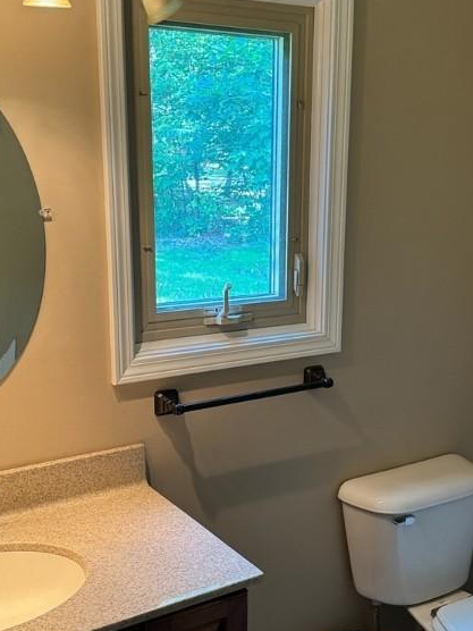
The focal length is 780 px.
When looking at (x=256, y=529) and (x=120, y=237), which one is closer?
(x=120, y=237)

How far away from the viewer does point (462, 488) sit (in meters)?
2.23

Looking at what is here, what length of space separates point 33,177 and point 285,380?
2.76 ft

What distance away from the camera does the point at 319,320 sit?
209 cm

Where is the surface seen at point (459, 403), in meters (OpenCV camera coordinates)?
(0.71, 0.28, 2.44)

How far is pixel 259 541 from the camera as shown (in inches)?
84.1

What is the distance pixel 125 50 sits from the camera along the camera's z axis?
1.73 metres

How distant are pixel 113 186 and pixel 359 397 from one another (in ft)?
3.12

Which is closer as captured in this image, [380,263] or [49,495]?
[49,495]

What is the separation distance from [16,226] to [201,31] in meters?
0.63

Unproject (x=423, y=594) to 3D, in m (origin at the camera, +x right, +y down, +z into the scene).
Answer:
(0.55, 0.82, 2.24)

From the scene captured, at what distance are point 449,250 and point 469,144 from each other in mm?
306

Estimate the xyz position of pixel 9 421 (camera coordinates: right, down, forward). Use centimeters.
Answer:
(-50, 23, 171)

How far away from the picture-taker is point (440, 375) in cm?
237

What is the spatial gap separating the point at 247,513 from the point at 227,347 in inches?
19.1

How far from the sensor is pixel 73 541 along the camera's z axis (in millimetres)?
1600

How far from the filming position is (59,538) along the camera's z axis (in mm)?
1615

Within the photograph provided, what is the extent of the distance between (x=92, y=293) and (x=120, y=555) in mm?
581

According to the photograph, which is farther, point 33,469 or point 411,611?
point 411,611

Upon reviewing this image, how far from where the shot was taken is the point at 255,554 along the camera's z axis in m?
2.14

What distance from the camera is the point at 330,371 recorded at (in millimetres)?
2157
